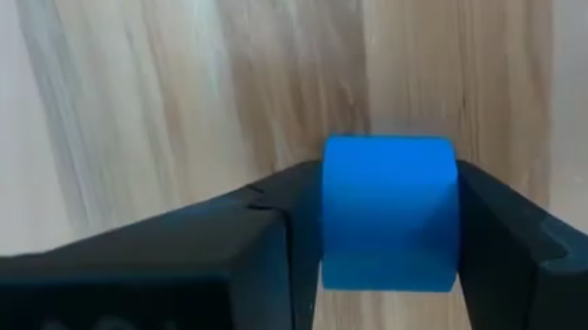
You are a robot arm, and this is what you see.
Q1. what is distance of the small blue block @ 392,190 to the camera
I need it in centimeters. Digits only.
A1. 8.7

Q2. the small blue block @ 392,190, width
I need it in centimeters. Digits only.
A2. 2.8

